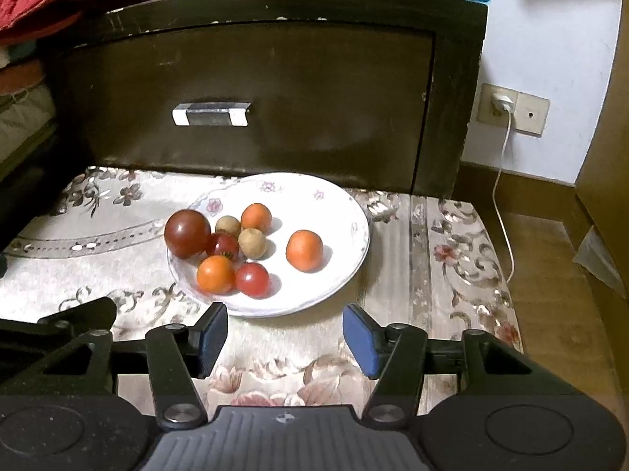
Q: I need to know whether the small orange fruit at pixel (x=304, y=250) is too wide for fingers that open to 0.02 m. Is it? Write 1 for yes and 0 for no.
A: 1
Q: Does the plate at pixel (x=299, y=202) need to move down or up in the image so that it reaches the wall socket?
A: up
Q: Reply with right or left: which side of the wall socket is the plate at pixel (x=299, y=202) on in the image?
A: left
Q: To end up at the wall socket, does the small orange fruit at pixel (x=304, y=250) have to move farther from the camera or closer to it?
A: farther
Q: Which way in the image, up or down, should the robot move the wall socket to put it at the small orange fruit at pixel (x=304, y=250)?
A: down
Q: Toward which side of the frame must the wall socket be moved to get to the small orange fruit at pixel (x=304, y=250)? Say left or right.
A: left
Q: The plate at pixel (x=299, y=202) is fixed in place. Closer to the camera or farther from it: which way does the wall socket have to go to reach it?
A: closer
